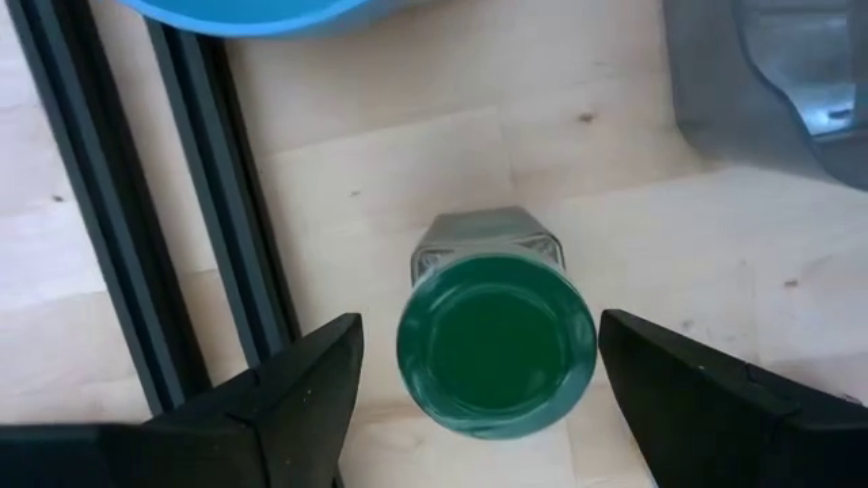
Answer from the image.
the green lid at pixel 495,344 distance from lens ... 0.089 m
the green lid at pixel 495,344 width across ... 0.041 m
